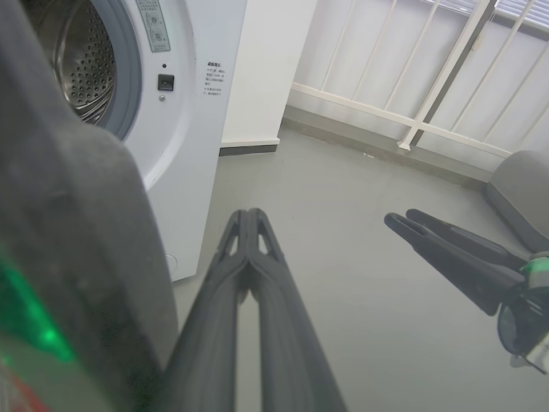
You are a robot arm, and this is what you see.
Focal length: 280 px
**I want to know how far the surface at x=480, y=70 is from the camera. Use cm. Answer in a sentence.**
Along the camera's viewing axis, the surface at x=480, y=70 is 143.5 cm out.

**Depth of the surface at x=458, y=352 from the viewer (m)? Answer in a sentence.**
Measured from the camera, the surface at x=458, y=352 is 0.753 m away.

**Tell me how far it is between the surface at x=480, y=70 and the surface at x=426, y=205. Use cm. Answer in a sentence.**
Going straight from the surface at x=480, y=70 to the surface at x=426, y=205 covers 77.6 cm.

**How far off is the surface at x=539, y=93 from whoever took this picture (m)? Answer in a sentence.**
In camera coordinates, the surface at x=539, y=93 has a depth of 1.415 m.

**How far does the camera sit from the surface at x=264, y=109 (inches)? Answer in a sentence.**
The estimated depth of the surface at x=264, y=109 from the camera is 48.7 in.

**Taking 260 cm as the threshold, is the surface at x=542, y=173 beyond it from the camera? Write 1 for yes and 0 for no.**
0

